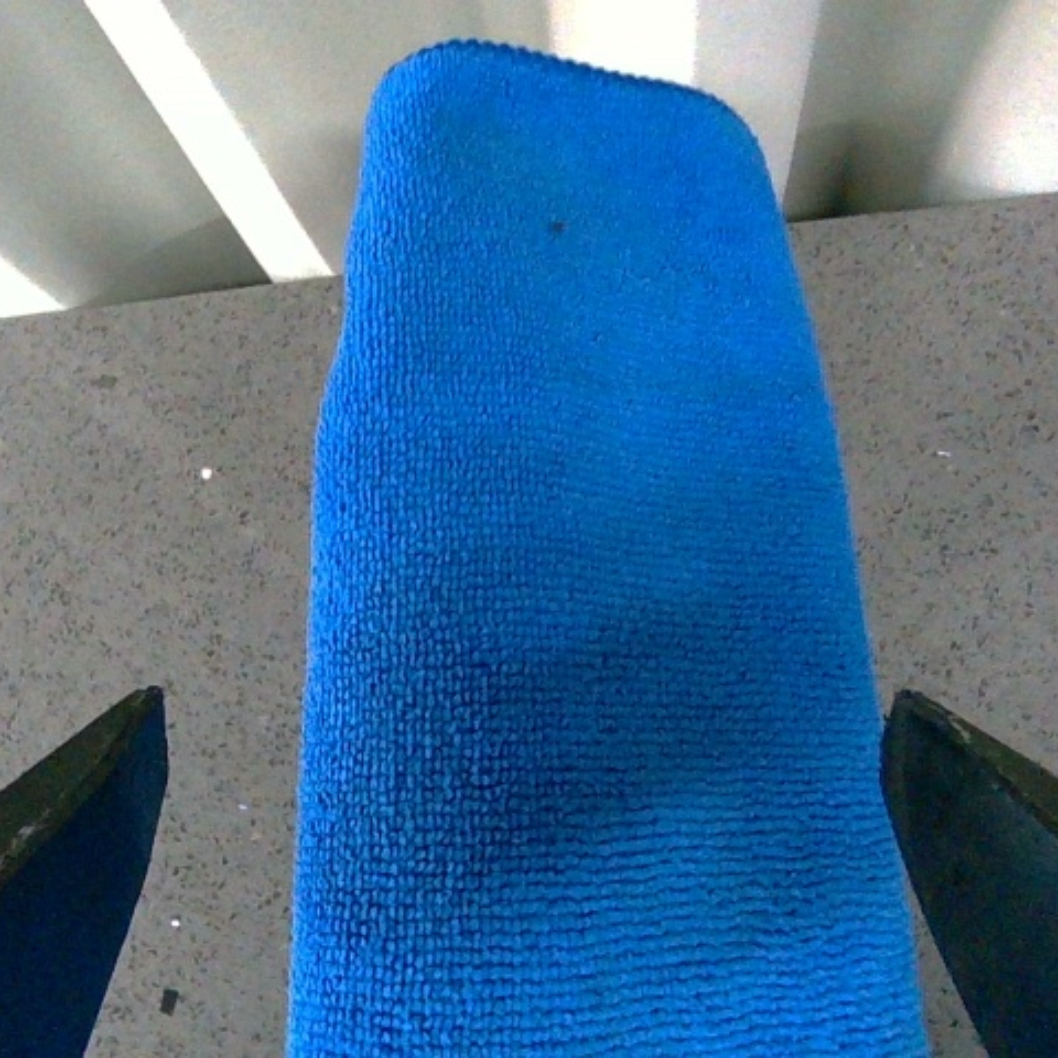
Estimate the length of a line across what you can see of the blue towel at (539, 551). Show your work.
Physical span ≈ 10.3 cm
Endpoints: (314, 551), (851, 551)
Span in pixels = 851 − 314 = 537 px
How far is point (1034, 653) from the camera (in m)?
0.266
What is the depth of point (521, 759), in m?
0.135
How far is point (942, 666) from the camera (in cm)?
27.1
